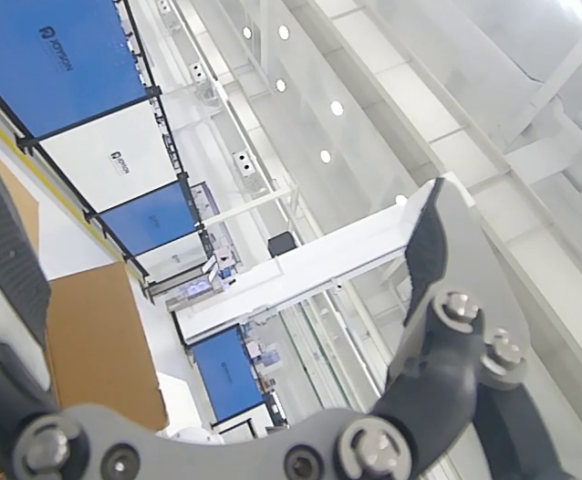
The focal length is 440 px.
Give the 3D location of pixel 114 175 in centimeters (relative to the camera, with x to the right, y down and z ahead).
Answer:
(-164.6, -58.4, 390.2)

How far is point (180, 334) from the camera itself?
26.847 ft

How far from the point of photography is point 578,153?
28.316 ft

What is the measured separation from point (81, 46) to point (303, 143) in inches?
362.81

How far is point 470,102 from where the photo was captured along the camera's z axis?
374.24 inches

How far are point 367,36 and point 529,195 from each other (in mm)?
4618

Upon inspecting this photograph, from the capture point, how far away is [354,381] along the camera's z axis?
425.14 inches

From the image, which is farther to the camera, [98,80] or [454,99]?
[454,99]

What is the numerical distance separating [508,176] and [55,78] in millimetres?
8728

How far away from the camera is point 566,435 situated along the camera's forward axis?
9.253 metres

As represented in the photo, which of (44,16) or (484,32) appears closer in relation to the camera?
(44,16)

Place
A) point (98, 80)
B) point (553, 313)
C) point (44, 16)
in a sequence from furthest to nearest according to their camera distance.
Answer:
point (553, 313)
point (98, 80)
point (44, 16)

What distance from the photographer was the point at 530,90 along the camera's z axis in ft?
28.029

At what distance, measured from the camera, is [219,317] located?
839.2 cm

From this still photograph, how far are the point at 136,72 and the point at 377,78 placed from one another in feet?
24.215

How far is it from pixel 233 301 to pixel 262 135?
467.6cm

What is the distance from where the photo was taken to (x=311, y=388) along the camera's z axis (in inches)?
428.01

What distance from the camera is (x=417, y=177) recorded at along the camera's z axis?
987.1 cm

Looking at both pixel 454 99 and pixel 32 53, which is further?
pixel 454 99

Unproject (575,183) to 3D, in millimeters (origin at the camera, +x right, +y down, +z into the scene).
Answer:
(5324, -1087, 8992)

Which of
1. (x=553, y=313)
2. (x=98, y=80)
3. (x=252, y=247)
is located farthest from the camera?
(x=252, y=247)

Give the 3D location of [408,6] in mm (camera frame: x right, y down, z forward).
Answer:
(2588, -5021, 9238)

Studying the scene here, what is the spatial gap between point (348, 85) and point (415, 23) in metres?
1.904
